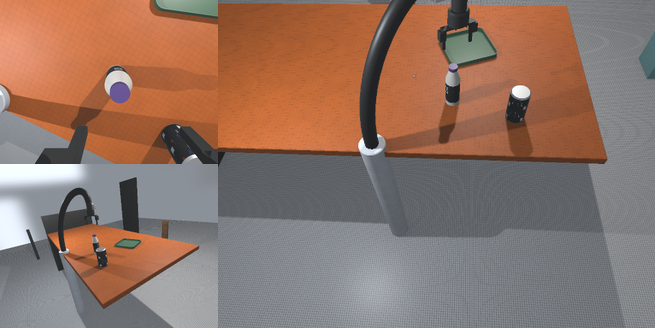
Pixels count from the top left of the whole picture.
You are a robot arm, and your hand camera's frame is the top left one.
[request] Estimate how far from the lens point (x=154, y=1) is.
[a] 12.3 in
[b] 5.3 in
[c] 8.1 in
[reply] a
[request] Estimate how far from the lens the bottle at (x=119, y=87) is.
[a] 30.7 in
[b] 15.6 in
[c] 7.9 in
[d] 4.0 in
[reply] c
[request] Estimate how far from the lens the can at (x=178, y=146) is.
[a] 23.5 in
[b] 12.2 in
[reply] b
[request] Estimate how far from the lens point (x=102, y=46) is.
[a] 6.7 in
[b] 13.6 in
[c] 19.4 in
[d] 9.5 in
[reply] b
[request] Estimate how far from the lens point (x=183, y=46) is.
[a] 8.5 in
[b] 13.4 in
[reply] b
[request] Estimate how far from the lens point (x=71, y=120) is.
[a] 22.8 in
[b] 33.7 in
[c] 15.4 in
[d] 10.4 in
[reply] c
